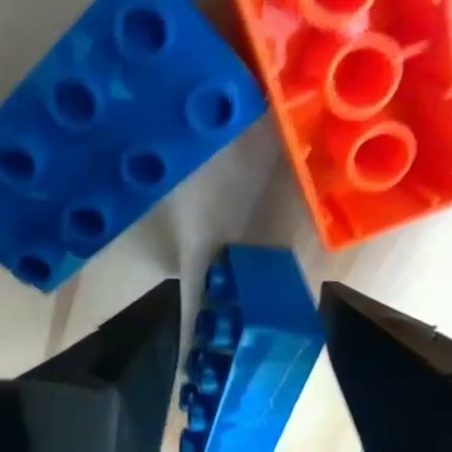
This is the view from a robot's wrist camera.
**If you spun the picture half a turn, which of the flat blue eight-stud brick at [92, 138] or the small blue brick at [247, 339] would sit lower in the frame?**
the flat blue eight-stud brick

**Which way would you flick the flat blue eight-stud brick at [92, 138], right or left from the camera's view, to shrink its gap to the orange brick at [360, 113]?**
right

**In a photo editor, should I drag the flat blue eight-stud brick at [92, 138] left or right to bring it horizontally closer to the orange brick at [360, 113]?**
right

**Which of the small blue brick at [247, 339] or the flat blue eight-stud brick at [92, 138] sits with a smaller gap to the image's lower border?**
the small blue brick

